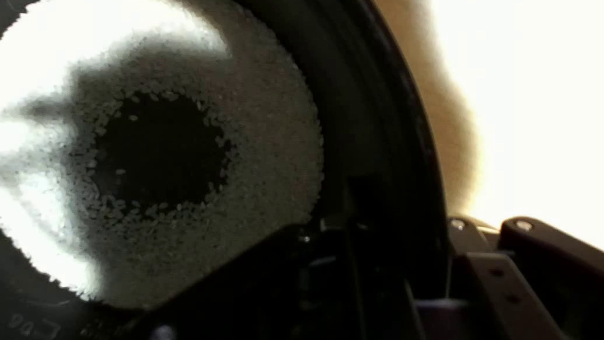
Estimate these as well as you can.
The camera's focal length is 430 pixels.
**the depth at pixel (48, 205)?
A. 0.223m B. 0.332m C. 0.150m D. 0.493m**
A

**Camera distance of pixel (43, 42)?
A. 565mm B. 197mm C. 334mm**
B

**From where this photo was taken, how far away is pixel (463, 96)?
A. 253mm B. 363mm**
A

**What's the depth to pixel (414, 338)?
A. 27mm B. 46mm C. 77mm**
C

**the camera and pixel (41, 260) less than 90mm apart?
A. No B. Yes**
A

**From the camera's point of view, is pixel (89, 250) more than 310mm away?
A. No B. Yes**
A

